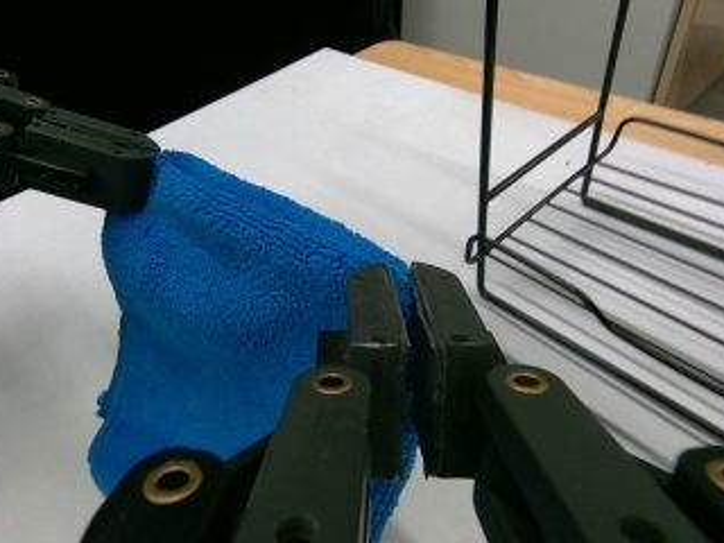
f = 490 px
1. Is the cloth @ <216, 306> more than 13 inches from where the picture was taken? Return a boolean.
false
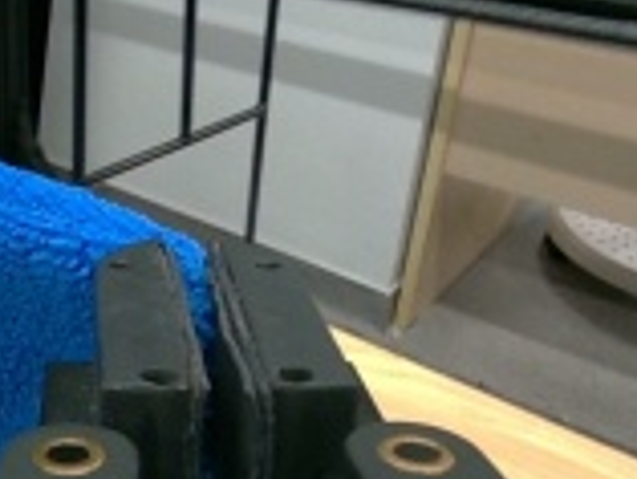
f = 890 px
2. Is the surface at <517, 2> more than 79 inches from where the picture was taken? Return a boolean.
false
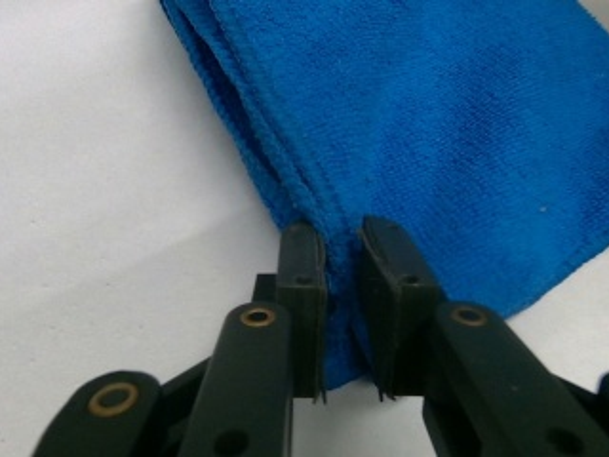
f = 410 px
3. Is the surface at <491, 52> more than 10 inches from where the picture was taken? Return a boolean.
false
